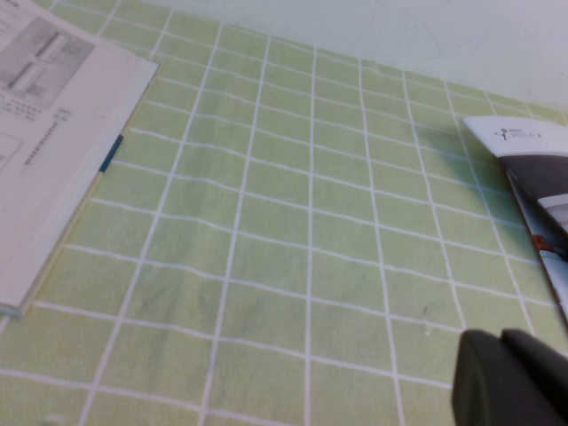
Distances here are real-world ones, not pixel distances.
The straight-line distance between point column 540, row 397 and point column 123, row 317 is 0.221 metres.
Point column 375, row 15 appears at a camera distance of 0.532 metres.
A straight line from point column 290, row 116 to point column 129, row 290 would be 0.225 metres long.
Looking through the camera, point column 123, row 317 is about 0.273 metres away.
